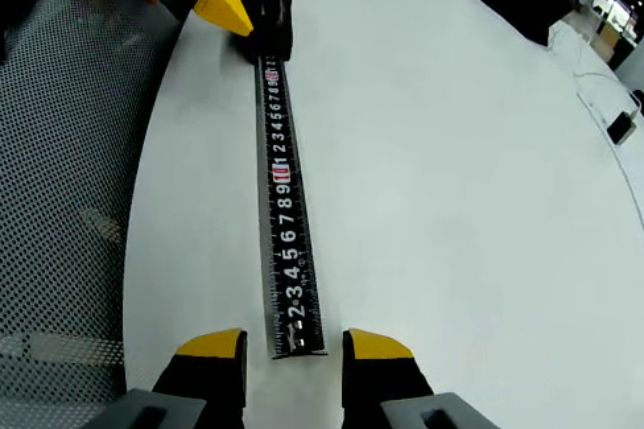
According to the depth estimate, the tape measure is 13 cm from the camera.
